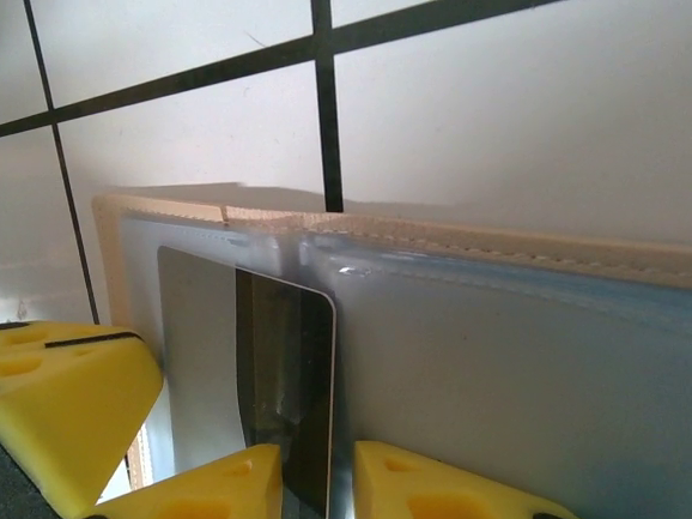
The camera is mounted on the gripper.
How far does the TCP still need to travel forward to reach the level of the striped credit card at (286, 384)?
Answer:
1.0cm
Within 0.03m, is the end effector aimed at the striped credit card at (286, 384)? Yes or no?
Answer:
Yes
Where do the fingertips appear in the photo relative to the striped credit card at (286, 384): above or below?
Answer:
Below
